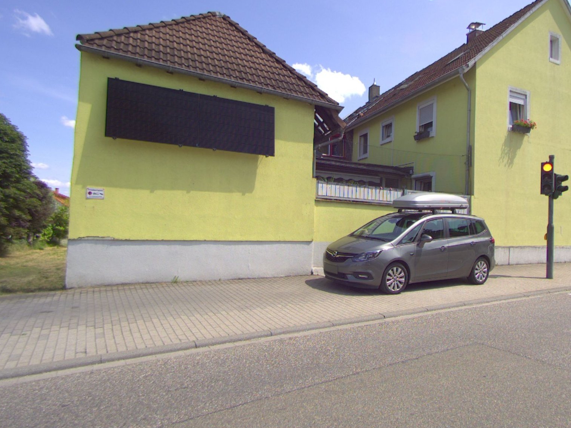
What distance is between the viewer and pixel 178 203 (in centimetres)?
789

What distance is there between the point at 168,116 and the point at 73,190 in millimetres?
2241

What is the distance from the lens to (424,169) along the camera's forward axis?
13.6m

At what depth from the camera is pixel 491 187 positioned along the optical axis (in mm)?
11809

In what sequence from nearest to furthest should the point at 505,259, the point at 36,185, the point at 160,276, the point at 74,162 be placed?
the point at 74,162 → the point at 160,276 → the point at 505,259 → the point at 36,185

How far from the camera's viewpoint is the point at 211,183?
322 inches

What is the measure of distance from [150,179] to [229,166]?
1.66 meters

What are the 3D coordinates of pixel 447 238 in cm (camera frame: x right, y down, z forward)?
(363, 53, 808)

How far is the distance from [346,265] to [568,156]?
38.6 ft

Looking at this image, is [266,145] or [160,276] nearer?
[160,276]

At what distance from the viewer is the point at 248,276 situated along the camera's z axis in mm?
8502

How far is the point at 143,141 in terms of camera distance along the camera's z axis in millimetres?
7632

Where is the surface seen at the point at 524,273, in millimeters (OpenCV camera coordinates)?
(6717, 1594, 10007)

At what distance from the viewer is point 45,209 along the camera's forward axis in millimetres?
39795

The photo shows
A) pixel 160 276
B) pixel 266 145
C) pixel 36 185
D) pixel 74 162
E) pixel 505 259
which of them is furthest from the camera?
pixel 36 185

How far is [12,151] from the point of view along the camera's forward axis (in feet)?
105

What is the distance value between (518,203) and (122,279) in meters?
12.4

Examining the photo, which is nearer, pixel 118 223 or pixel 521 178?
pixel 118 223

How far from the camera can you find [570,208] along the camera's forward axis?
44.6ft

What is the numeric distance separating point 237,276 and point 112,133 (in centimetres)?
379

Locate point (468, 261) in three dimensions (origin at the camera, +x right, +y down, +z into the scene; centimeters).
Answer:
(432, 108, 845)

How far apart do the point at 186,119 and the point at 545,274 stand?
33.0ft

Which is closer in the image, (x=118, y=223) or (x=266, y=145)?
(x=118, y=223)
